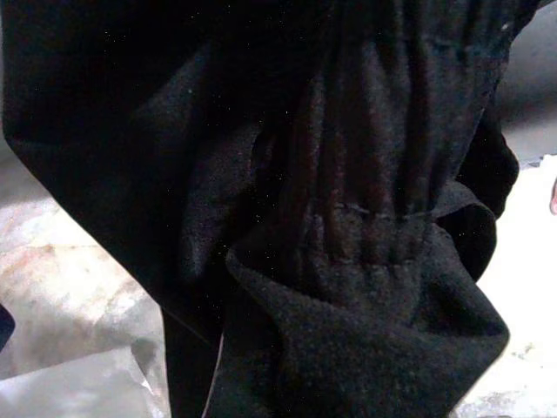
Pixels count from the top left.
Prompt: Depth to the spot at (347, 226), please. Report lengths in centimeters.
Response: 6cm.

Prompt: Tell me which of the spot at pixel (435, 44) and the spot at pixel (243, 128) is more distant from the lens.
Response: The spot at pixel (243, 128).

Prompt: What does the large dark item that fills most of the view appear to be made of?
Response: Black woven fabric

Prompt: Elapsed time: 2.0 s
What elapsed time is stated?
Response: The stated elapsed time is 2.0 s.

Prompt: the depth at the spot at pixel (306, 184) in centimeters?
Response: 6cm.

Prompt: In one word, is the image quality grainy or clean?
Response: Grainy

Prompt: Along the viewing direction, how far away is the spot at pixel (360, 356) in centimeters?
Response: 6cm.

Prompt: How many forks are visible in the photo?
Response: There are no forks visible in the photo.

